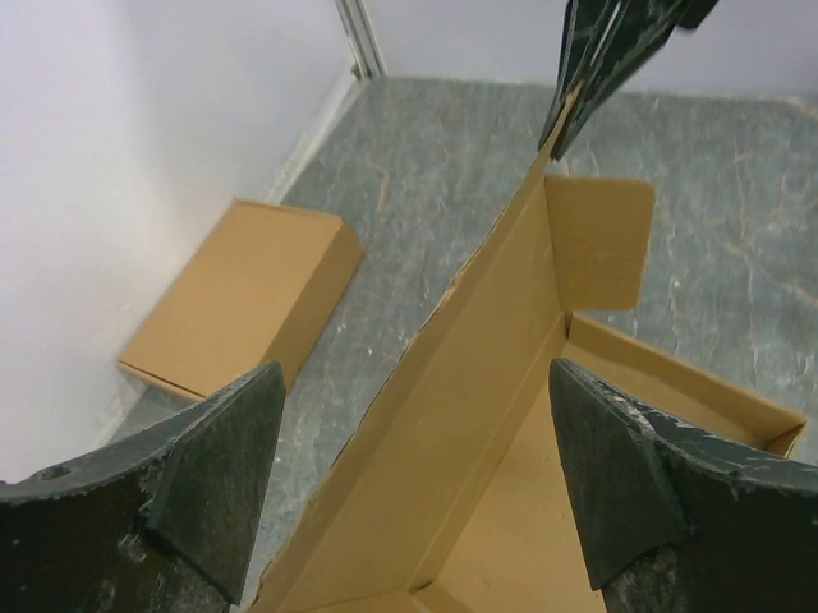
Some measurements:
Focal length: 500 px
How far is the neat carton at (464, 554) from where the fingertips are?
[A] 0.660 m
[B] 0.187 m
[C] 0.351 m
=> C
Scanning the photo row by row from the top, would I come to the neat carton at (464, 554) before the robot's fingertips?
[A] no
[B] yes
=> A
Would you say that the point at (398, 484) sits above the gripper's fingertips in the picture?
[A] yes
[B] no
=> B
